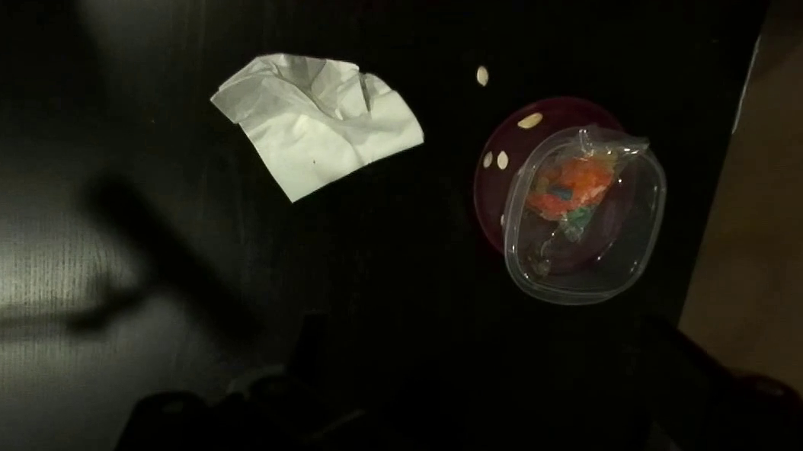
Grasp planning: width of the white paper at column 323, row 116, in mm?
I'd put it at 138 mm.
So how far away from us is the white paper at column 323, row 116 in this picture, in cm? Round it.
Estimated at 56 cm.
